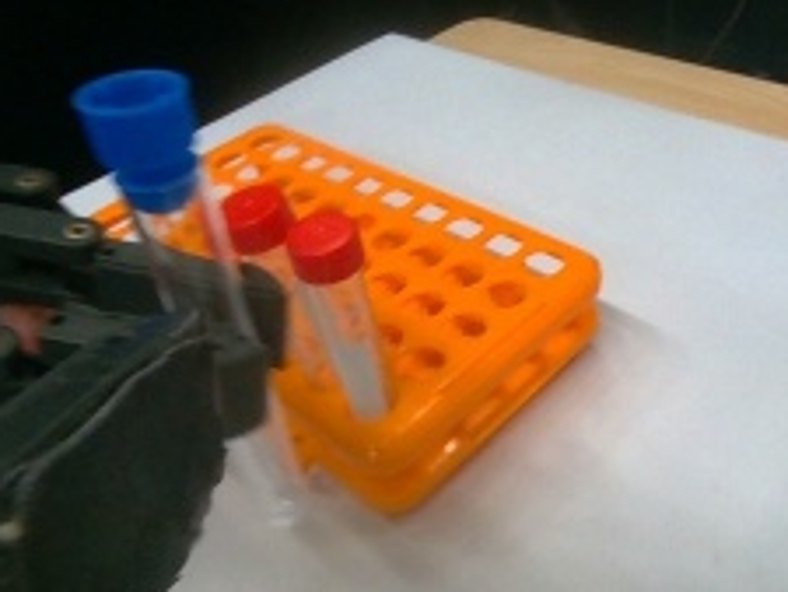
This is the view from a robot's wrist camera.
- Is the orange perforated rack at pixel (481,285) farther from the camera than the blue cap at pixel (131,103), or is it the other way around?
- The orange perforated rack.
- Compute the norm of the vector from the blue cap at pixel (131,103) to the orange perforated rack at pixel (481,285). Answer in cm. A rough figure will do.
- Roughly 18 centimeters.
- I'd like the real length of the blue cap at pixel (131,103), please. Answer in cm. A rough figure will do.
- Roughly 2 centimeters.
